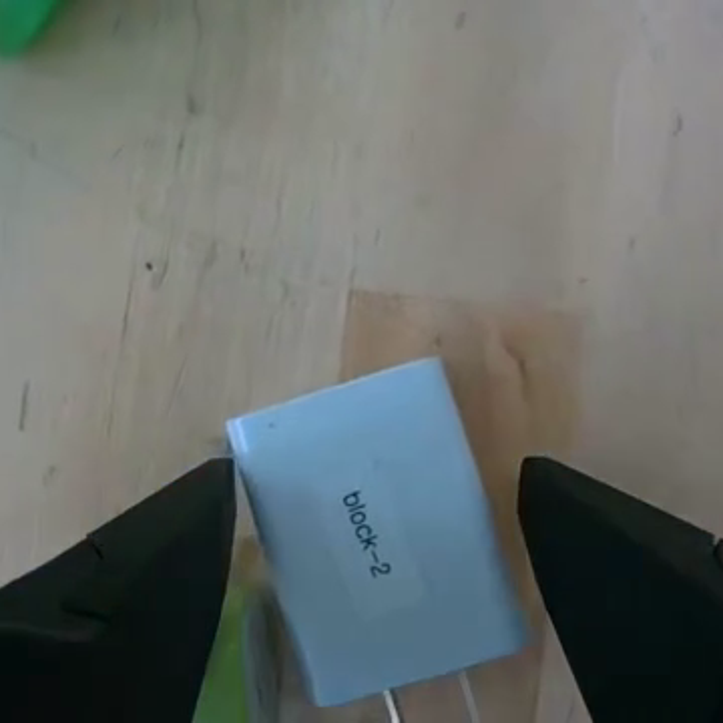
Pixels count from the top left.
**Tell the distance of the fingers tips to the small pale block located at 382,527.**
11 mm.

